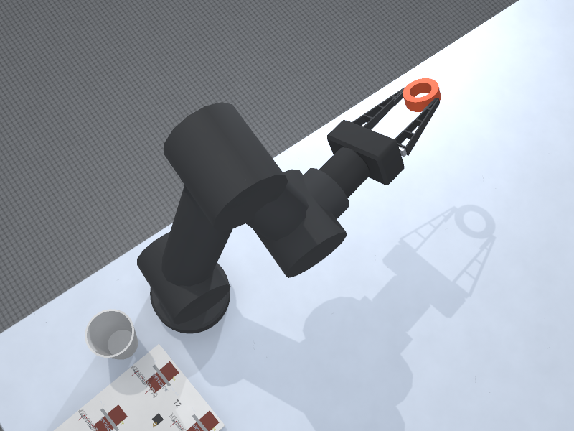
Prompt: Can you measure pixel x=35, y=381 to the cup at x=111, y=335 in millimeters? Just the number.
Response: 135

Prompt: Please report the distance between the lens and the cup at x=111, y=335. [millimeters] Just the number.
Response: 1023

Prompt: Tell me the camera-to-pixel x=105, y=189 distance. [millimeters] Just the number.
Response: 1810

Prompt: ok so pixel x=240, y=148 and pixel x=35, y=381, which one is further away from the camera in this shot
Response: pixel x=35, y=381

